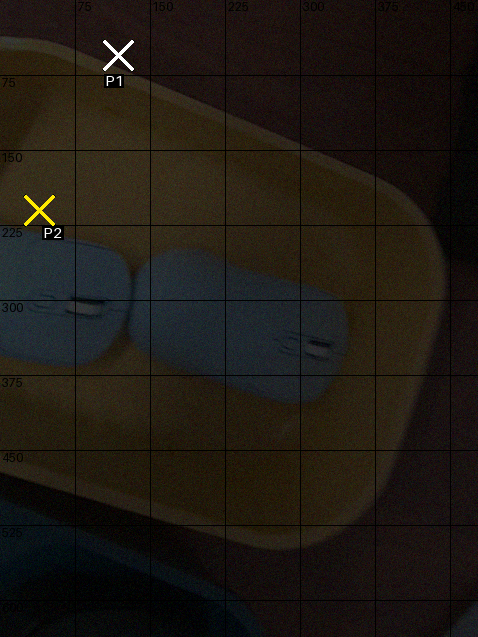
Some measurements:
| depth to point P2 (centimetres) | 30.8 |
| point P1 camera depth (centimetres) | 30.6 |
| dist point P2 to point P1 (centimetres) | 9.3 |
